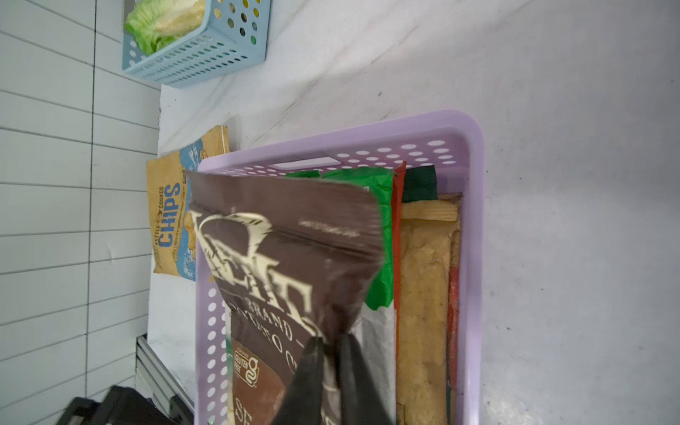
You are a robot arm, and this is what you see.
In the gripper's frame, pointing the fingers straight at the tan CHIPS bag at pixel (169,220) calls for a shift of 29.2 centimeters to the left and 11.4 centimeters down.
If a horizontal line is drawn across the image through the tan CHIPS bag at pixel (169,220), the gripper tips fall below it.
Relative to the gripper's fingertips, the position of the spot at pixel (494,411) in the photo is lower.
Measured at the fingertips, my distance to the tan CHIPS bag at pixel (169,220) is 44.0 centimeters.
